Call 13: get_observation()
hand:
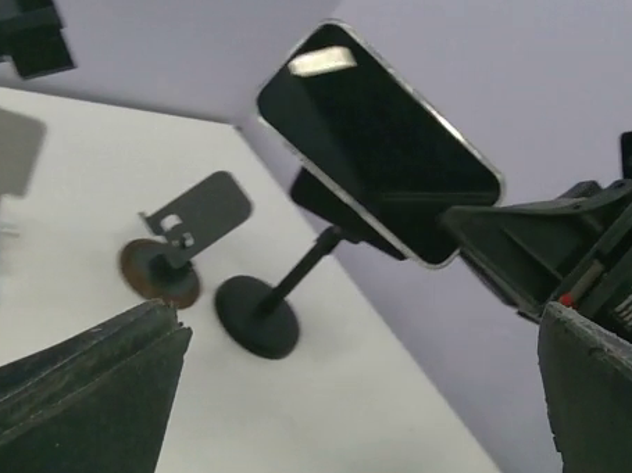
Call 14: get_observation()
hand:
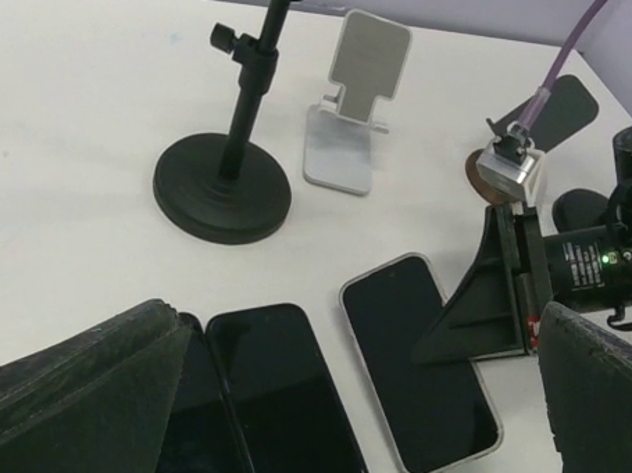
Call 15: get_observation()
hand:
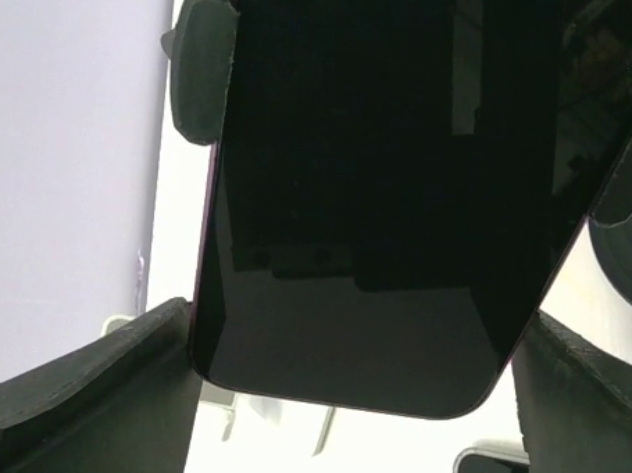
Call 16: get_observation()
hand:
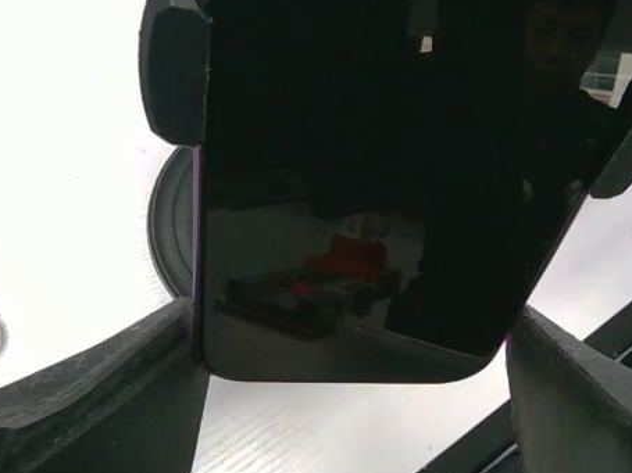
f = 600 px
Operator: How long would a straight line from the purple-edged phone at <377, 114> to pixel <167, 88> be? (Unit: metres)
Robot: Just about 0.032 m.
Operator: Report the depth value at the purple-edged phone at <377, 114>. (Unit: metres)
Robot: It's about 0.092 m away.
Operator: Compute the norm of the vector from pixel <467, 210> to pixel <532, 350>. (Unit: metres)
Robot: Looks like 0.034 m.
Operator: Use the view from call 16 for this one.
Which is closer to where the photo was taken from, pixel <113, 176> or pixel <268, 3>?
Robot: Pixel <268, 3> sits closer.
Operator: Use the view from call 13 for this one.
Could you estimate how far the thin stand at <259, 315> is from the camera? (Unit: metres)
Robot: Maybe 0.691 m.
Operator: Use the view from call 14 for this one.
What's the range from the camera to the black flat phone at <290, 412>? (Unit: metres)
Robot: It's roughly 0.399 m from the lens.
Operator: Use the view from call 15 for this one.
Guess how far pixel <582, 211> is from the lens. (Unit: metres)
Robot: Around 0.105 m.
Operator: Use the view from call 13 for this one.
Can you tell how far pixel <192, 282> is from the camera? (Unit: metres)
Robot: 0.669 m, roughly.
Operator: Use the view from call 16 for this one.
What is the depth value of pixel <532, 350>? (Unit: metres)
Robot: Looks like 0.116 m.
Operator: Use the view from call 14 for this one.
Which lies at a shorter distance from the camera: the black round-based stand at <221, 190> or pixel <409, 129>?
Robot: The black round-based stand at <221, 190> sits closer.
